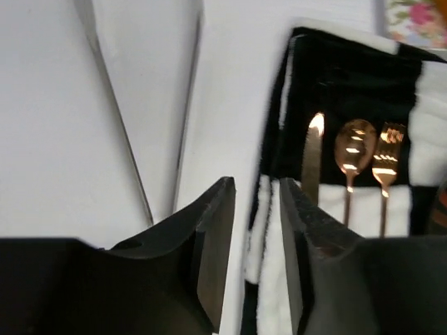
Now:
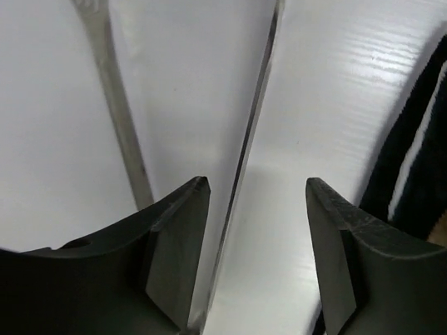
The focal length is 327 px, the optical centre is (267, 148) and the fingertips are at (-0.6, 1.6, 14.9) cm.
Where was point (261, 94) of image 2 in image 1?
[195, 71]
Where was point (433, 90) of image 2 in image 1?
[290, 52]
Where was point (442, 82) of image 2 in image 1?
[294, 47]
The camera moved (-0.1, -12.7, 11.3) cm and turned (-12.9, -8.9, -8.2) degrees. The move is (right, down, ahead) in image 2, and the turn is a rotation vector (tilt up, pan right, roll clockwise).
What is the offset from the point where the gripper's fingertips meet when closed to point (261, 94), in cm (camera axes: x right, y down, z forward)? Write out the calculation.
In image 1: (195, 71)
Lens distortion: small
With the camera's turn undone = (195, 71) rotated by (12.9, 8.9, 8.2) degrees = (261, -17)
Disparity in y = -17 − 94 = -111 px
Pixels from centre = -17 − 148 = -165 px
Depth = (focal length × move down − pixels from centre × move ahead) ÷ disparity = (327 × (-12.7) − (-165) × 11.3) ÷ (-111) = (-4152.9 − (-1864.5)) ÷ (-111) = -2288.4 ÷ (-111) = 20.6 cm
Right of the camera = (x − centre x) × depth ÷ focal length = (261 − 267) × 20.6 ÷ 327 = -0.4 cm
Down from the camera = (y − centre y) × depth ÷ focal length = (94 − 148) × 20.6 ÷ 327 = -3.4 cm
From the fingertips = (right, down, depth) − fingertips = (-0.4, -3.4, 20.6) − (-0.6, 1.6, 14.9) = (0.2, -5.0, 5.7) cm
Would closing now pinch that exact spot? no
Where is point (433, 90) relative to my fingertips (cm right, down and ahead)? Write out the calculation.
In image 1: (290, 52)
Lens distortion: small
With the camera's turn undone = (290, 52) rotated by (12.9, 8.9, 8.2) degrees = (368, -30)
Disparity in y = -30 − 90 = -120 px
Pixels from centre = -30 − 148 = -178 px
Depth = (focal length × move down − pixels from centre × move ahead) ÷ disparity = (327 × (-12.7) − (-178) × 11.3) ÷ (-120) = (-4152.9 − (-2011.4)) ÷ (-120) = -2141.5 ÷ (-120) = 17.8 cm
Right of the camera = (x − centre x) × depth ÷ focal length = (433 − 267) × 17.8 ÷ 327 = 9.0 cm
Down from the camera = (y − centre y) × depth ÷ focal length = (90 − 148) × 17.8 ÷ 327 = -3.2 cm
From the fingertips = (right, down, depth) − fingertips = (9.0, -3.2, 17.8) − (-0.6, 1.6, 14.9) = (9.6, -4.8, 2.9) cm
Would closing now pinch that exact spot? no
